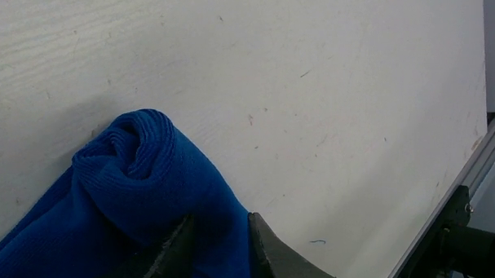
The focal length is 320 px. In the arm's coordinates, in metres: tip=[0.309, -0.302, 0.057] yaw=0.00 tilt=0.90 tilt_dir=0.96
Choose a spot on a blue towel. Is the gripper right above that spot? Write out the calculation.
Blue towel: at (136, 178)
Going straight down, the gripper lands at: (212, 212)
Error right in the picture: about -0.036 m
Error up in the picture: about 0.021 m
Picture right, in the arm's axes = (cos(yaw), sin(yaw)) = (cos(0.00), sin(0.00)) = (1.000, 0.000)
Picture up, in the arm's axes = (-sin(yaw), cos(yaw)) = (0.000, 1.000)
Move = error right * picture right + error up * picture up = -0.036 * (1.000, 0.000) + 0.021 * (0.000, 1.000) = (-0.036, 0.021) m
Goal = tip + move = (0.309, -0.302) + (-0.036, 0.021) = (0.273, -0.281) m
Distance to move = sqrt((-0.036)^2 + 0.021^2) = 0.042 m
Lined up (within 0.02 m)? 0.042 >= 0.02, so no
